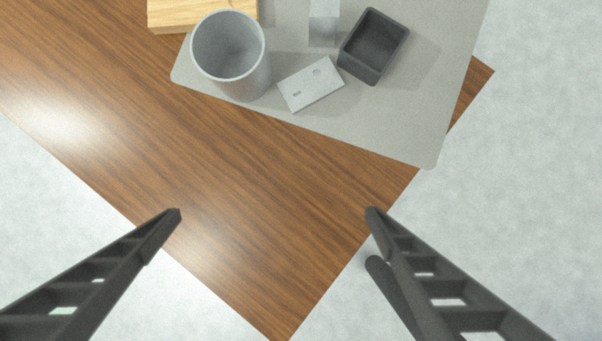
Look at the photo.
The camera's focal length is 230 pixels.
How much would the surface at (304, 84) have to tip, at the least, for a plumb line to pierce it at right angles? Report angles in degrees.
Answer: 0
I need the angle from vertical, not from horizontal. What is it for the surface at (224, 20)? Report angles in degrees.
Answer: 1
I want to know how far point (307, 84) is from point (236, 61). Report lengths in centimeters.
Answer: 14.0
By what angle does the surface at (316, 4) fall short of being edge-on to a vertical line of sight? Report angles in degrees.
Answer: 90
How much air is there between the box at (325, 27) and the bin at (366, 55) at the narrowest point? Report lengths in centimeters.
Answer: 1.8
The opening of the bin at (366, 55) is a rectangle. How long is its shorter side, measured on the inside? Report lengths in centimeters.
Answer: 7.4
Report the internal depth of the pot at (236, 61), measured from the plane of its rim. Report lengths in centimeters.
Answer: 9.3
